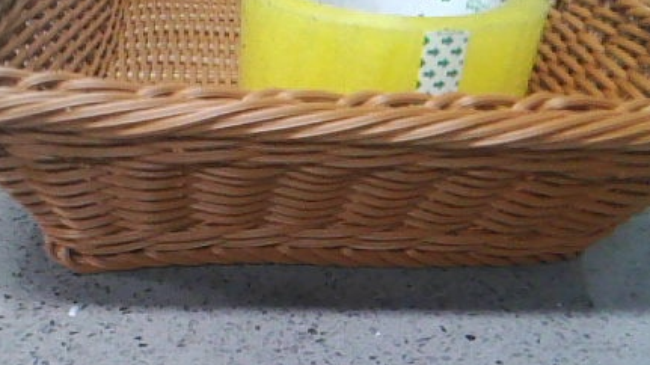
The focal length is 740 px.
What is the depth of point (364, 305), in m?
0.23
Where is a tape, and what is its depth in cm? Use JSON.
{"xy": [389, 26], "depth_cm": 23.4}
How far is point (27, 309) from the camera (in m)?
0.22
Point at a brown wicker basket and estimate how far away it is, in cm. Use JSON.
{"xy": [281, 174], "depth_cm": 19.3}
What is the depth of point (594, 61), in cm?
27.9
